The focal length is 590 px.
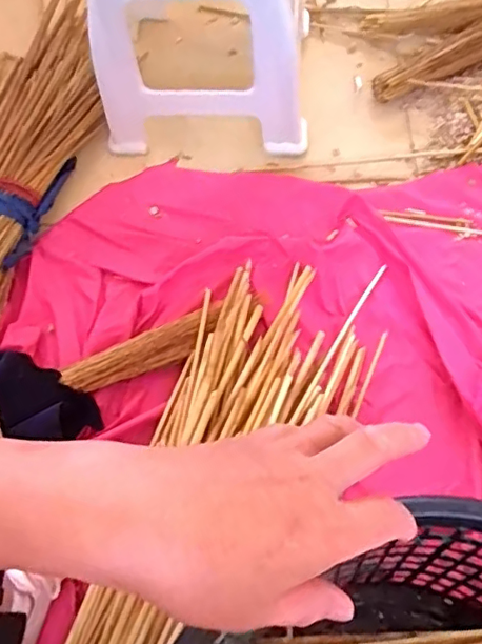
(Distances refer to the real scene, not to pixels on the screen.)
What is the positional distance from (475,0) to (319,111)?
34.5cm

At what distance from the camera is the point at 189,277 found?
0.812 metres

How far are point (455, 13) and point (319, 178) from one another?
405 mm

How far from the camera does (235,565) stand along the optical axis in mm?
242

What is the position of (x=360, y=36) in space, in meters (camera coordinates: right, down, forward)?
(0.210, -0.502, 0.985)

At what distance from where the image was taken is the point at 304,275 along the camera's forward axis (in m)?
0.740

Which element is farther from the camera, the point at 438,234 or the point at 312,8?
the point at 312,8

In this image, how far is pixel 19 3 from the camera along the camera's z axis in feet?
3.751

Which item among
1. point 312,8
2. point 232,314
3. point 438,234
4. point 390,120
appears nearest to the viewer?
point 232,314

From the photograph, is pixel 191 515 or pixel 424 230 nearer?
pixel 191 515

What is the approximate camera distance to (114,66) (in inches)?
32.02

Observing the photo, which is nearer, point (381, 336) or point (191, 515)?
point (191, 515)

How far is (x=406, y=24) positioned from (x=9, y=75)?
689 mm

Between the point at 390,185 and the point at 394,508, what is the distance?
67.3 centimetres

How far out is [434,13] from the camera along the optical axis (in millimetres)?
957

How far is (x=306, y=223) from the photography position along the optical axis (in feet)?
2.771

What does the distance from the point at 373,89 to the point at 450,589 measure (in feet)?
2.340

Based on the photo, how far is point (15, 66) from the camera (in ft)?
3.209

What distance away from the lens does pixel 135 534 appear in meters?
0.230

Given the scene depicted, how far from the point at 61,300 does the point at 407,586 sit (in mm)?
559

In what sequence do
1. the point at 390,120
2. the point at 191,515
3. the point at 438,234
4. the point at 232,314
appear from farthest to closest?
the point at 390,120 > the point at 438,234 > the point at 232,314 > the point at 191,515

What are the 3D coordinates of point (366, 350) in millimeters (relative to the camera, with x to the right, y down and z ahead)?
(163, 35, 773)

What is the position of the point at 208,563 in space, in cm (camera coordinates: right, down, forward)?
(-1.2, 9.2, 23.9)
